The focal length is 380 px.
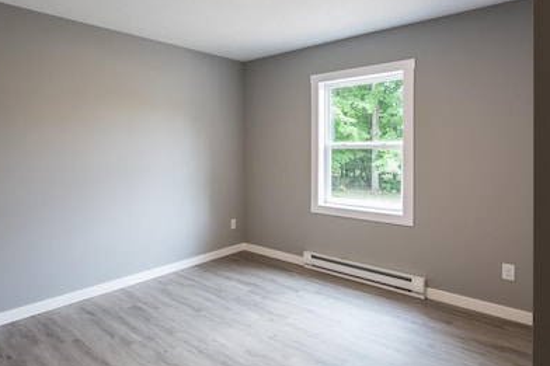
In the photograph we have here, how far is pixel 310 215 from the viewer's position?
4.32 meters

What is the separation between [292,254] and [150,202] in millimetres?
1761

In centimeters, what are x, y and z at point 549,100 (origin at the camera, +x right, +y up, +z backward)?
(62, 20, -95)

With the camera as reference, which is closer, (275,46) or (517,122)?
(517,122)

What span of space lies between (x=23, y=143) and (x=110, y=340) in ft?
5.42

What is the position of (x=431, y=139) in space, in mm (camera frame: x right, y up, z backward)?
(1352, 401, -3517)

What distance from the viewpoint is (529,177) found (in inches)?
123

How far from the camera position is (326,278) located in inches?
159

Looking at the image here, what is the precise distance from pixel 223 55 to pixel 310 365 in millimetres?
3403

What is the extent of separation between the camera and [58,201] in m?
3.01

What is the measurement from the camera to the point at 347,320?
10.2 ft

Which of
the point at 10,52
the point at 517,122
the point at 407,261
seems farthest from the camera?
the point at 407,261

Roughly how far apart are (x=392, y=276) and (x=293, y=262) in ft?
3.76

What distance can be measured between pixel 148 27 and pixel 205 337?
2.68m

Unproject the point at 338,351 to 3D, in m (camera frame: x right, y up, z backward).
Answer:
(0.40, -1.11, -2.66)

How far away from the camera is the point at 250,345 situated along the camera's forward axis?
8.71ft

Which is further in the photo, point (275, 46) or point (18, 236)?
point (275, 46)

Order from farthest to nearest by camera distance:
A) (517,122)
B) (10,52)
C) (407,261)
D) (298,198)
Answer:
(298,198)
(407,261)
(517,122)
(10,52)

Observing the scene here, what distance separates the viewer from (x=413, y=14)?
3257 millimetres

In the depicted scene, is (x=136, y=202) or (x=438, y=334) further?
(x=136, y=202)

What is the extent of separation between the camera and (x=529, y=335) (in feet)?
9.88

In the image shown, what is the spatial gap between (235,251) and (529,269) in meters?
2.97

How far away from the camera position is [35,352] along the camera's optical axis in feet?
7.85
